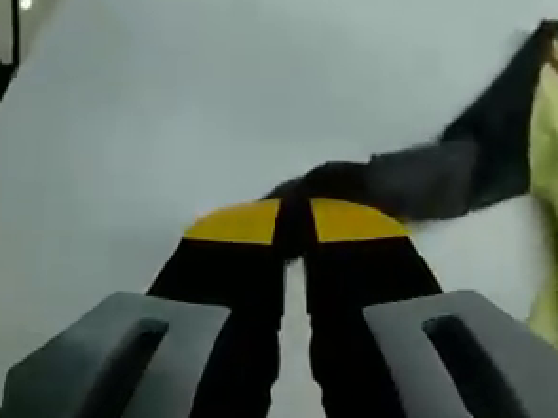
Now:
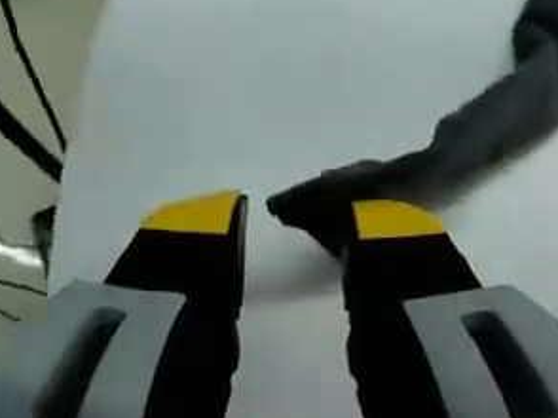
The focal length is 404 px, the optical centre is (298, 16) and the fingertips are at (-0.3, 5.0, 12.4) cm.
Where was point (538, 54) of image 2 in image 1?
[458, 140]
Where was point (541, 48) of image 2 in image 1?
[463, 139]
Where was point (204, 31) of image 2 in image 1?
[182, 4]
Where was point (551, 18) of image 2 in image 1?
[483, 128]
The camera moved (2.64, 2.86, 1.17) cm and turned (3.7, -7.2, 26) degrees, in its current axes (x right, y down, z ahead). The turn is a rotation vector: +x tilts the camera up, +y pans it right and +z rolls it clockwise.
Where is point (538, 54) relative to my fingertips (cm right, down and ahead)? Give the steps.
Match in image 1: (458, 140)
Lens distortion: too large to triangulate
Depth by eye ≈ 21.6 cm
Right of the camera ≈ 14.7 cm
Down from the camera ≈ 2.3 cm
From the fingertips = (right, down, depth) − fingertips = (14.7, 2.3, 21.6) − (-0.3, 5.0, 12.4) = (15.0, -2.7, 9.2) cm
Is that point where the fingertips would close? no
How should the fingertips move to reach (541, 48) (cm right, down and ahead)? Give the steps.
Match in image 1: (463, 139)
Lens distortion: large, but it mostly cancels out here
Corrected for the turn = (463, 139) rotated by (-3.7, 7.2, -26) degrees = (575, 72)
Disparity in x = 575 − 541 = 34 px
Pixels from centre = 575 − 298 = 277 px
Depth = (focal length × move right − pixels from centre × move ahead) / disparity = (404 × 2.64 − 277 × 1.17) / 34 = (1066.56 − 324.09) / 34 = 742.47 / 34 = 21.8 cm
Right of the camera ≈ 15.1 cm
Down from the camera ≈ 2.0 cm
From the fingertips = (right, down, depth) − fingertips = (15.1, 2.0, 21.8) − (-0.3, 5.0, 12.4) = (15.4, -3.0, 9.4) cm
Is that point where the fingertips would close? no
